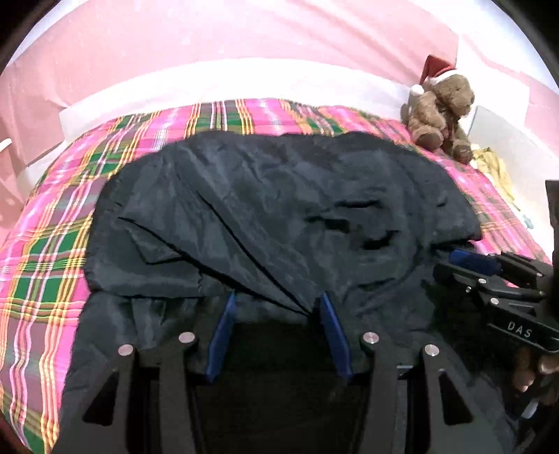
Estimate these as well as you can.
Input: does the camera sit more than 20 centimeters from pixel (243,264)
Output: No.
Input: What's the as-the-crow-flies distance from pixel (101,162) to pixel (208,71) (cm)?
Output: 44.5 centimeters.
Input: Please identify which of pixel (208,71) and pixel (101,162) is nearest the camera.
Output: Pixel (101,162).
